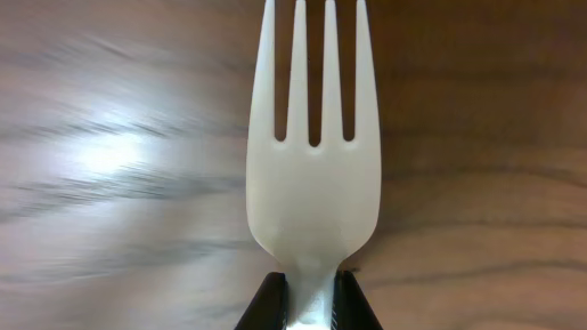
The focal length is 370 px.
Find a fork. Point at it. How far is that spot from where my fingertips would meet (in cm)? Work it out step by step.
Where the fingertips would meet: at (305, 301), depth ≈ 9.5 cm
Fork: at (314, 184), depth ≈ 8.2 cm
Ahead = object depth - fingertip depth = 8.2 - 9.5 = -1.3 cm
Right of the fingertips ≈ 0.2 cm
Down from the fingertips ≈ -3.1 cm
Total distance = sqrt(ahead^2 + right^2 + down^2) = sqrt((-1.3)^2 + 0.2^2 + (-3.1)^2) = 3.4 cm
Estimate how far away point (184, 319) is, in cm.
11.1
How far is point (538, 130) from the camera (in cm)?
8.4
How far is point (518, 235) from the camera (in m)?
0.10
